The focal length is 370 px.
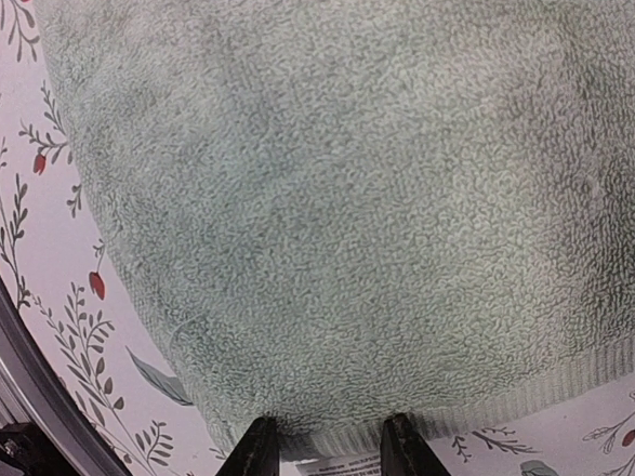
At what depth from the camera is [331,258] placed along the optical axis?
8.1cm

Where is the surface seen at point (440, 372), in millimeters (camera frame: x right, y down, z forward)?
(30, 33, 83)

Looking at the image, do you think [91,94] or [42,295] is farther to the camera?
[42,295]

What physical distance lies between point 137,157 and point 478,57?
82 mm

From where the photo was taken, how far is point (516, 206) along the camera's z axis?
0.229 ft

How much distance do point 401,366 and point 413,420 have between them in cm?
1.9

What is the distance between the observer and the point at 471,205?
0.236ft

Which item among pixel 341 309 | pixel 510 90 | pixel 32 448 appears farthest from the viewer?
pixel 32 448

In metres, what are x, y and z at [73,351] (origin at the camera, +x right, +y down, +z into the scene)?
(-0.092, 0.042, 0.113)

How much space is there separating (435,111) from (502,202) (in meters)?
0.02

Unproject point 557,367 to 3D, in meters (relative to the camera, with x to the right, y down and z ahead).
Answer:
(0.061, 0.033, 0.076)

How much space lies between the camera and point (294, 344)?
0.09 metres

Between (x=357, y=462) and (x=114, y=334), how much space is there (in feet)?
0.29

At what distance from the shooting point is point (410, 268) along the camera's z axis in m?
0.08

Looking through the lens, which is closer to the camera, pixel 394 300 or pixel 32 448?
pixel 394 300

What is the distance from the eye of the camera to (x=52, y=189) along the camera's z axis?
9.4 cm

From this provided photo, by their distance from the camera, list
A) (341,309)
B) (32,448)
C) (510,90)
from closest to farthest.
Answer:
(510,90), (341,309), (32,448)

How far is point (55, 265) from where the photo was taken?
103 millimetres

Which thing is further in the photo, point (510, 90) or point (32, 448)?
point (32, 448)

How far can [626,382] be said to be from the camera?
7.6 centimetres

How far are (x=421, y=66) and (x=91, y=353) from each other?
134mm

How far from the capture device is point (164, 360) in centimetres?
10.3

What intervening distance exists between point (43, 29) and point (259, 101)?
8.1 centimetres
